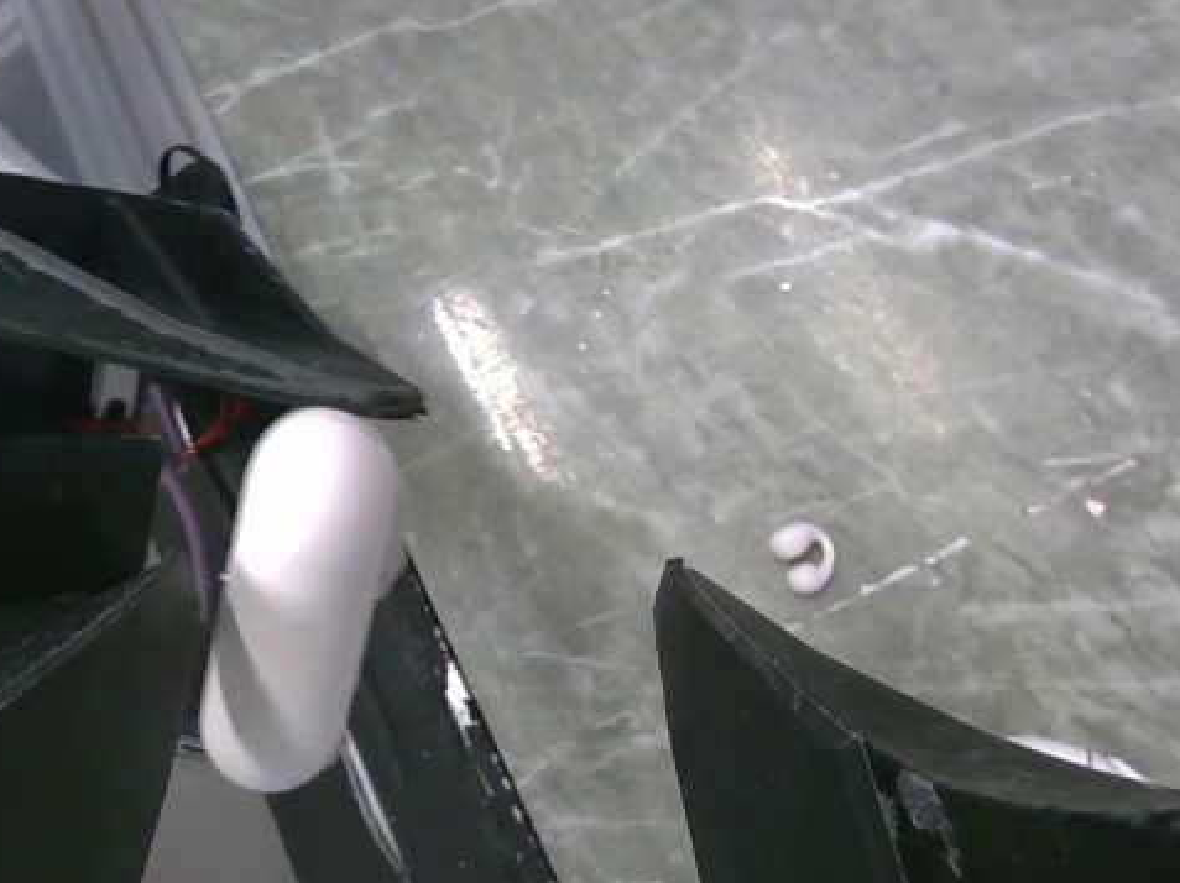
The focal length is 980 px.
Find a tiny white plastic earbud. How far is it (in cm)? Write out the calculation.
Location: (802, 545)
Edges: (791, 525), (822, 587)
Apparent size = √((822 − 791)² + (587 − 525)²) = 69 px
Real size ≈ 2.7 cm
Distance from the camera = focal length × real size ÷ apparent size = 980 × 2.7 ÷ 69 = 38.3 cm
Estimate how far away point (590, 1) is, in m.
0.459
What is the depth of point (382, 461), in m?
0.158
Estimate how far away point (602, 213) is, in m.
0.444
